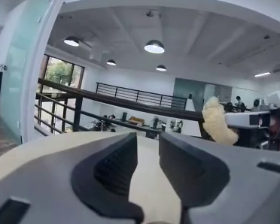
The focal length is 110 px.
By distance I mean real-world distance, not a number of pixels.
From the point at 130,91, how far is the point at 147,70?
1.206 metres

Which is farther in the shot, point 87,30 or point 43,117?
point 43,117

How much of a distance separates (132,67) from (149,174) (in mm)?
4834

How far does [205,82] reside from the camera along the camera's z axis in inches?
178.71

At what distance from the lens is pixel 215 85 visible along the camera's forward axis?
14.807 feet

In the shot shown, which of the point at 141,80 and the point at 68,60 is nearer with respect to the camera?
the point at 68,60

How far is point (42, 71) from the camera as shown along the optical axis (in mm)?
2915

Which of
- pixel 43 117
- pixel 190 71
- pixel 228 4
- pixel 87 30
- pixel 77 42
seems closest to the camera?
pixel 228 4

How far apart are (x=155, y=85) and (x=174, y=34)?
7.962 feet

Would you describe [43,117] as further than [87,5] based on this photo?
Yes

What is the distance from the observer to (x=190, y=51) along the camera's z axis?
12.115 feet

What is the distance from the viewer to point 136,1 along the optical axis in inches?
30.78

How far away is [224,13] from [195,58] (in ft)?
13.812

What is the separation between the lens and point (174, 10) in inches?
69.55

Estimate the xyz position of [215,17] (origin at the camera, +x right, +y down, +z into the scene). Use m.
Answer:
(1.753, -2.039, 1.649)

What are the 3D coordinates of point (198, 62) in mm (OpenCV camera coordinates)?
(2616, -2082, 4304)

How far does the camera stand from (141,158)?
59.9cm

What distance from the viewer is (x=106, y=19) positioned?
2386 millimetres

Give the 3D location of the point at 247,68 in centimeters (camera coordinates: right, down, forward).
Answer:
(530.0, -176.5, 394.4)

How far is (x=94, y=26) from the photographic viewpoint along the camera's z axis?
2.680m

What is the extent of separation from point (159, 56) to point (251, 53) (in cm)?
367.3

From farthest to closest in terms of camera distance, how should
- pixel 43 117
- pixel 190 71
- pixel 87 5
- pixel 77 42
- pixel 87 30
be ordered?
pixel 190 71 > pixel 43 117 > pixel 87 30 > pixel 77 42 > pixel 87 5

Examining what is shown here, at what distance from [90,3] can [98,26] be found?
2.343 metres
